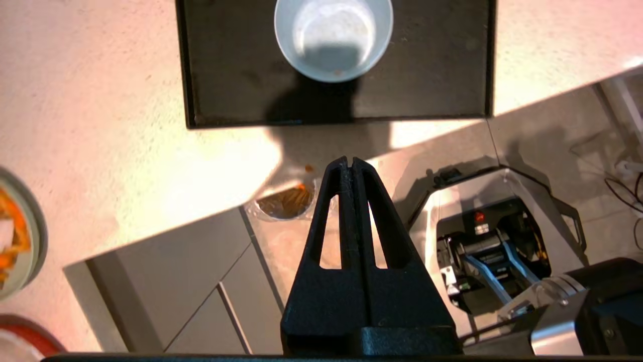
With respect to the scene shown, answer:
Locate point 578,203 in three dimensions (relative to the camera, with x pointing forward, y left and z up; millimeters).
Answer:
(1212, -987, -63)

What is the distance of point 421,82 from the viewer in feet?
1.234

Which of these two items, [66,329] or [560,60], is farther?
[66,329]

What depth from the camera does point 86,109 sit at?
0.404 meters

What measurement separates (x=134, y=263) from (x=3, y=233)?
0.725 ft

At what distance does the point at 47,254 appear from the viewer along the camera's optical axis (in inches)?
17.60

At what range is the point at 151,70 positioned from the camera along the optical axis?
39.2cm

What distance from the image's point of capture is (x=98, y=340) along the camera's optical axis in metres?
0.467

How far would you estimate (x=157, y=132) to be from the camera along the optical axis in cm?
40.5

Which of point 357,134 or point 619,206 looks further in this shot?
point 619,206

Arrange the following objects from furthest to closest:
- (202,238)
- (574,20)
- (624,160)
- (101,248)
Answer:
(624,160), (202,238), (101,248), (574,20)

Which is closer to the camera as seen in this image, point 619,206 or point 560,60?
point 560,60

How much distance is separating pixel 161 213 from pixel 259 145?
0.532 ft

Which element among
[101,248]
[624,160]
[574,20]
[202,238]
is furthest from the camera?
[624,160]

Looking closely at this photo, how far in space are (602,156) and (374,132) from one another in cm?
126.3

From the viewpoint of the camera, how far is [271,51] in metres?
0.378

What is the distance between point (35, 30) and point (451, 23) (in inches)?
19.52

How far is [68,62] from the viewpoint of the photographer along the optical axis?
1.294 ft

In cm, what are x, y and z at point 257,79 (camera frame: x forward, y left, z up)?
(38.4, 7.4, 12.8)

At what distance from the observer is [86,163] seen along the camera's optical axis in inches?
16.43

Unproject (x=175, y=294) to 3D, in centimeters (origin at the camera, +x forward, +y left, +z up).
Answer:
(69.4, 31.1, -23.2)

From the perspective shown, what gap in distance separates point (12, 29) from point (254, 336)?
2.913ft

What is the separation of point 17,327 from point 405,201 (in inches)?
42.83
